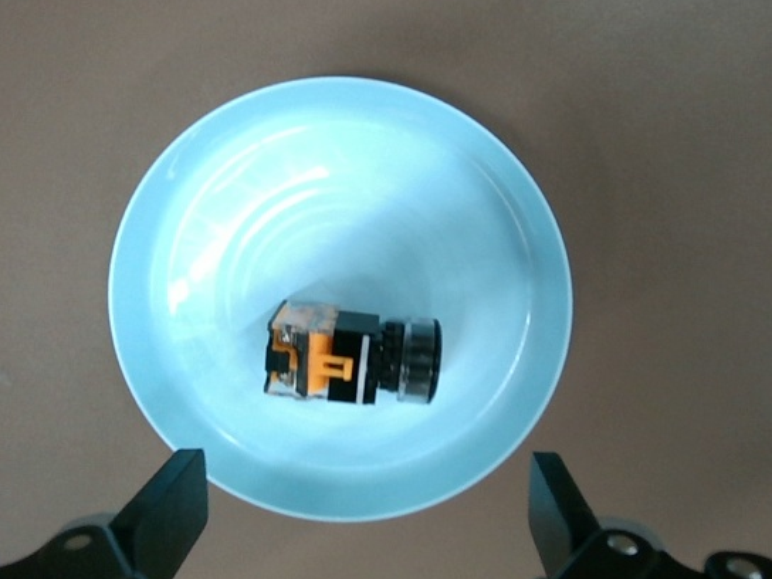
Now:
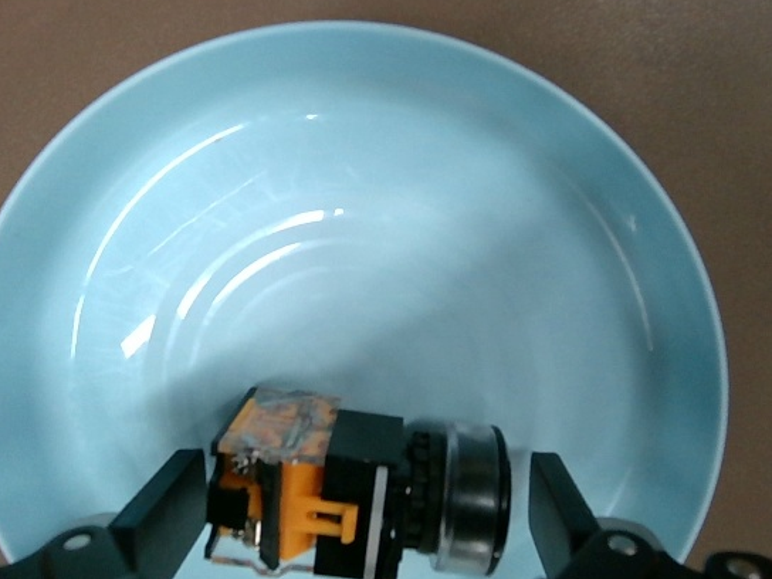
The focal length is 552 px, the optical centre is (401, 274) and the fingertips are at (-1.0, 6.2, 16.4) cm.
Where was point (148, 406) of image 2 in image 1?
[216, 314]
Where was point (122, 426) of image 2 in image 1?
[200, 327]
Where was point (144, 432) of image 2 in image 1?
[213, 331]
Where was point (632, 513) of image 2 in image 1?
[529, 363]
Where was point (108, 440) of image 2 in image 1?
[191, 336]
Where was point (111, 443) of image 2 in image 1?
[192, 338]
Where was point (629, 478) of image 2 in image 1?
[524, 344]
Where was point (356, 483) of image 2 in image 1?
[351, 345]
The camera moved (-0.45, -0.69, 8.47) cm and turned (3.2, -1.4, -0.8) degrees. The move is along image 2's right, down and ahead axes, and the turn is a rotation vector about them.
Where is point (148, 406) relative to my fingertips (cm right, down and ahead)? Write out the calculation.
In image 1: (216, 314)
Lens distortion: small
Without the rotation = (216, 314) rotated by (-3.2, 1.4, 0.8) degrees = (229, 342)
Disparity in x = 229 - 148 = 81 px
Pixels from centre = 229 - 401 = -172 px
Depth = (focal length * move right - pixels from centre * move ahead) / disparity = (552 * (-0.45) - (-172) * 8.47) / 81 = (-248.4 - (-1456.84)) / 81 = 1208.44 / 81 = 14.9 cm
Right of the camera = (x - centre x) * depth / focal length = (148 - 401) * 14.9 / 552 = -6.8 cm
Down from the camera = (y - centre y) * depth / focal length = (406 - 274) * 14.9 / 552 = 3.6 cm
Offset = (right, down, depth) - fingertips = (-6.8, 3.6, 14.9) - (-1.0, 6.2, 16.4) = (-5.8, -2.6, -1.5) cm
Between the fingers? no
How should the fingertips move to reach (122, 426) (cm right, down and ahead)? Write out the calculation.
In image 1: (200, 327)
Lens distortion: small
Without the rotation = (200, 327) rotated by (-3.2, 1.4, 0.8) degrees = (213, 355)
Disparity in x = 213 - 122 = 91 px
Pixels from centre = 213 - 401 = -188 px
Depth = (focal length * move right - pixels from centre * move ahead) / disparity = (552 * (-0.45) - (-188) * 8.47) / 91 = (-248.4 - (-1592.36)) / 91 = 1343.96 / 91 = 14.8 cm
Right of the camera = (x - centre x) * depth / focal length = (122 - 401) * 14.8 / 552 = -7.5 cm
Down from the camera = (y - centre y) * depth / focal length = (426 - 274) * 14.8 / 552 = 4.1 cm
Offset = (right, down, depth) - fingertips = (-7.5, 4.1, 14.8) - (-1.0, 6.2, 16.4) = (-6.5, -2.1, -1.6) cm
Between the fingers? no
